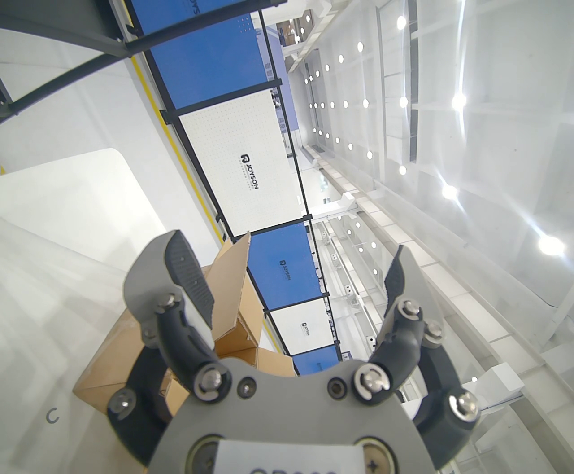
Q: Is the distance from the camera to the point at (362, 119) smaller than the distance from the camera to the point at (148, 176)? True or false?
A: false
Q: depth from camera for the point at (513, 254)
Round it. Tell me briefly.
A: The camera sees the point at (513, 254) at a depth of 6.3 m.
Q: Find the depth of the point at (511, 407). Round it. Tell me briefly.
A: The point at (511, 407) is at a depth of 5.6 m.
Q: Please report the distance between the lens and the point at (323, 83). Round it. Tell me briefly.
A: The range from the camera to the point at (323, 83) is 11.8 m.
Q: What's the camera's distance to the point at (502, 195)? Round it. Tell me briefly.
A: The point at (502, 195) appears at a camera distance of 6.2 m.
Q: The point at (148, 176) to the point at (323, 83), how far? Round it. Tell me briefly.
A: distance from the point at (148, 176) to the point at (323, 83) is roughly 13.4 m
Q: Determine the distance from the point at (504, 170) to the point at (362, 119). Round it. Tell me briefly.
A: As the crow flies, the point at (504, 170) to the point at (362, 119) is 6.7 m.
